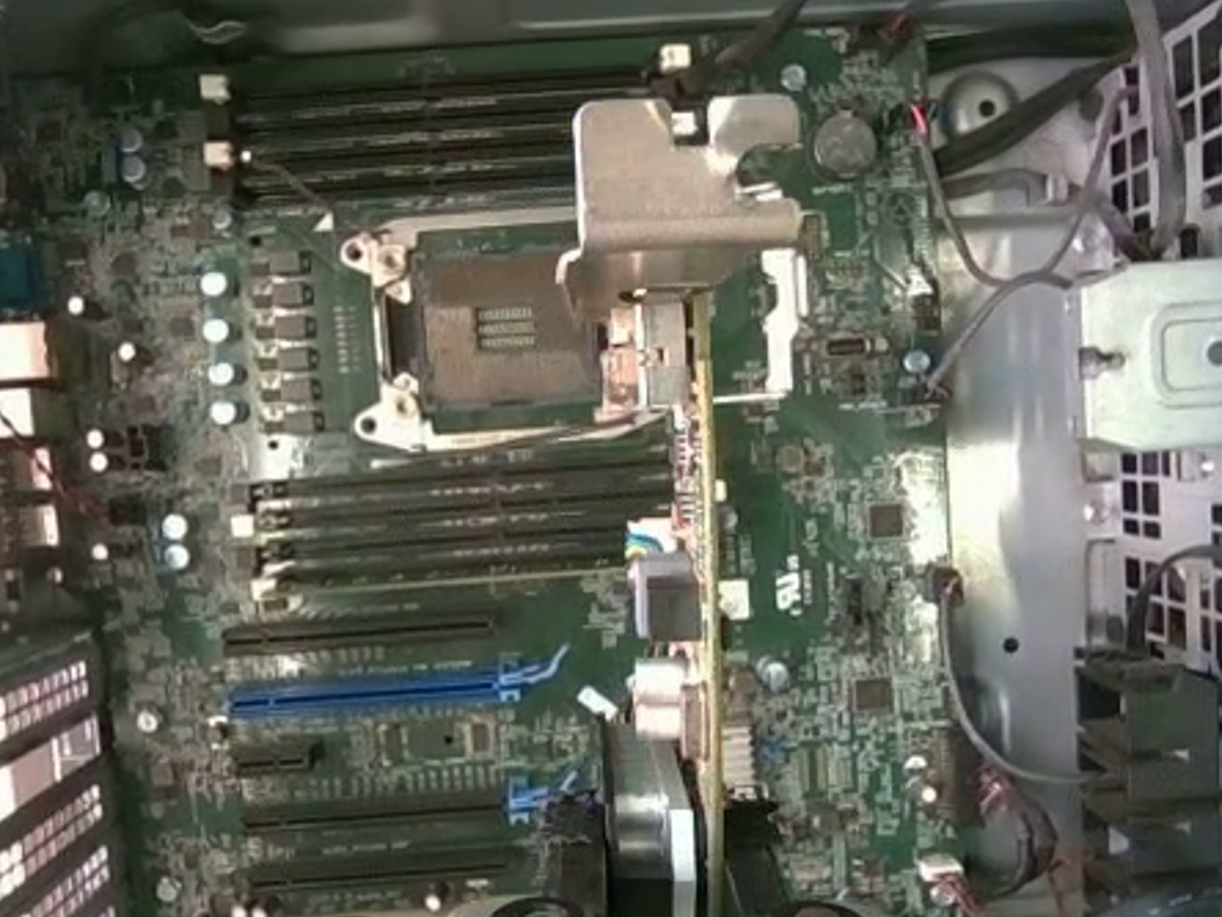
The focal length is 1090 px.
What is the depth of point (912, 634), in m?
0.36
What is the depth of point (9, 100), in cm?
34.6
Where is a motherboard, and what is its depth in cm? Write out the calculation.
Pixel: (433, 524)
Endpoints: (86, 537), (942, 460)
Size in pixels = sqrt((942 - 86)**2 + (537 - 460)**2) = 859 px
Real size ~ 28.3 cm
Distance from the camera = focal length * real size / size in pixels = 1090 * 28.3 / 859 = 35.9 cm
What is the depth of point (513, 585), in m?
0.36
